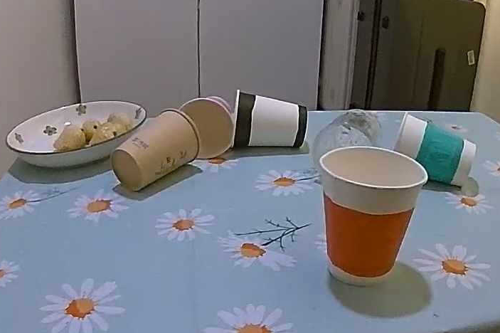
**Nearer to camera: the orange-sleeved cup at [373, 212], or the brown paper cup at [164, 144]?**
The orange-sleeved cup.

**What's your best estimate of how long the orange-sleeved cup at [373, 212] is? Give it in inches.**
4.1 in.

**Please tell me the depth of the teal-sleeved cup at [441, 151] as seen from the camera. Give it in inches.**
18.5 in.

